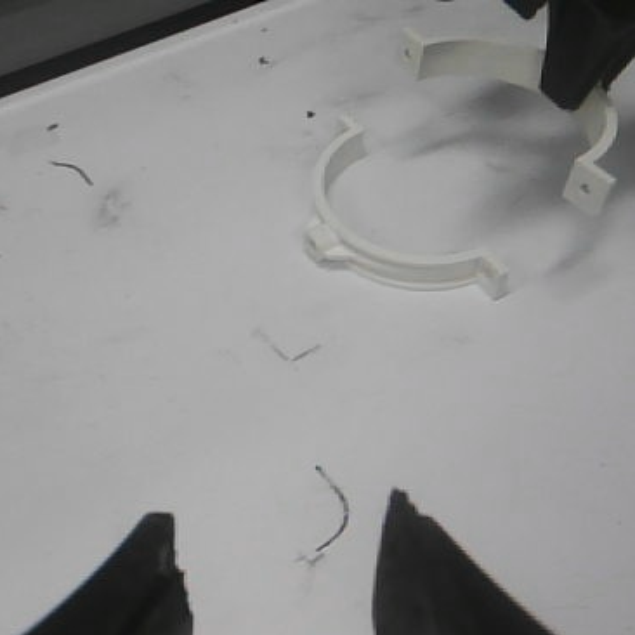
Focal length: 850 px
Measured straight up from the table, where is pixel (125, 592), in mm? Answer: Its height is 240 millimeters.
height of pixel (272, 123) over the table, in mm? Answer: It's 0 millimeters up.
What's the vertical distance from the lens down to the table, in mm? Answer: It's 329 millimeters up.
